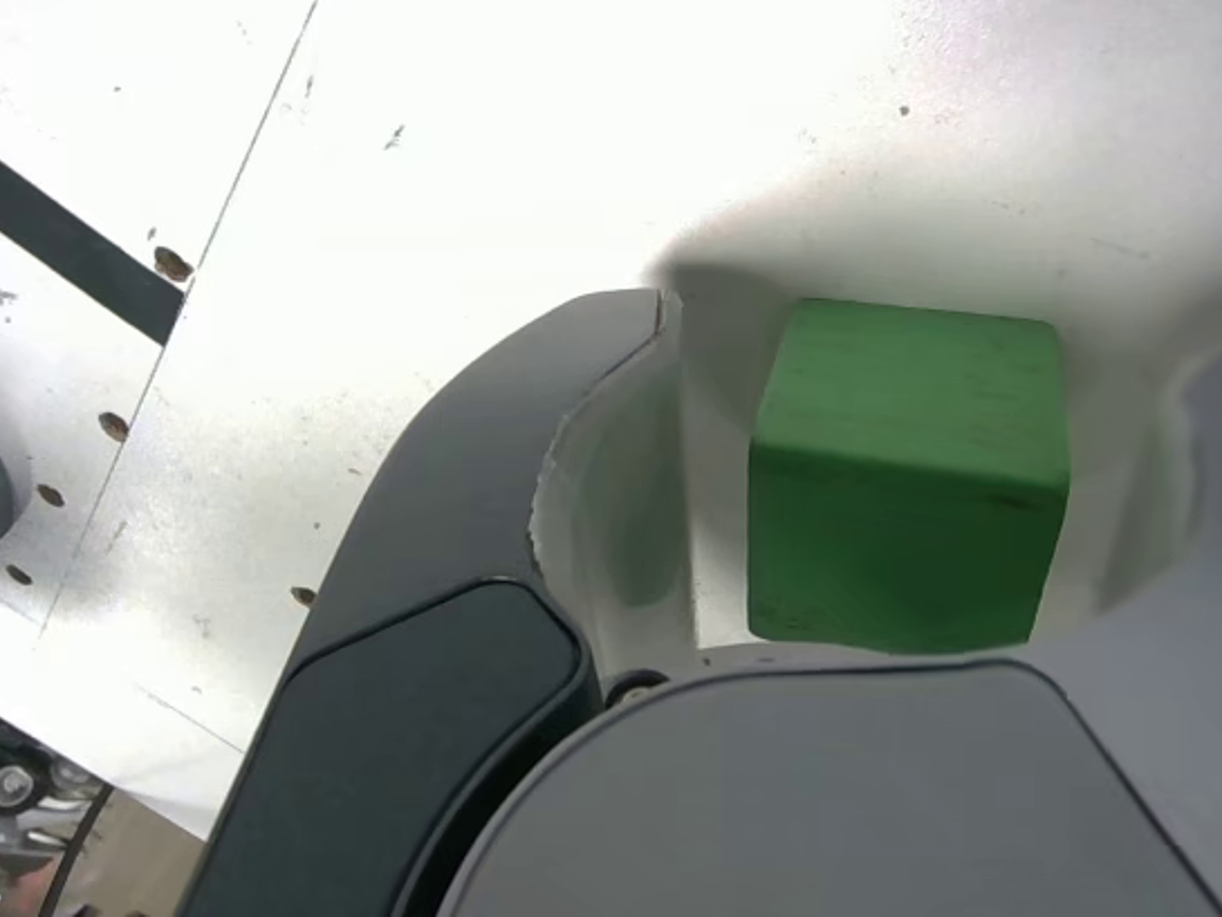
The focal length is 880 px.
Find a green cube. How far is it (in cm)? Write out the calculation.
Pixel: (909, 467)
Edge pixels: (750, 465), (1065, 495)
Size in pixels = √((1065 - 750)² + (495 - 465)²) = 316 px
Physical size ≈ 3.8 cm
Depth = focal length · physical size / size in pixels = 880 · 3.8 / 316 = 10.6 cm
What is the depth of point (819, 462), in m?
0.112
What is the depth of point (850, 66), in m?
0.122
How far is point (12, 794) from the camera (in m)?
2.592
